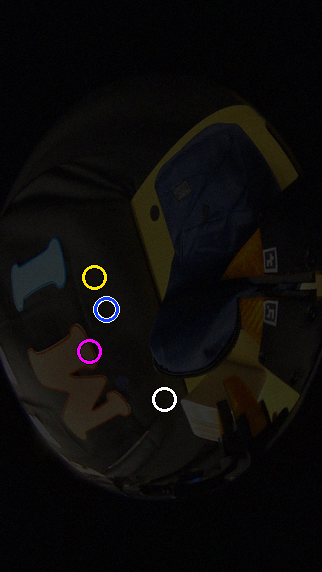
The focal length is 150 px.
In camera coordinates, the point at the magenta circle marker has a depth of 0.323 m.
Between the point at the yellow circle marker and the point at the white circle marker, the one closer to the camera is the point at the yellow circle marker.
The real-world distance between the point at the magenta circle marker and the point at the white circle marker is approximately 0.422 m.
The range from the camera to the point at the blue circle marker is 0.387 m.
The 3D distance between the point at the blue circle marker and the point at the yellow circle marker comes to 0.104 m.
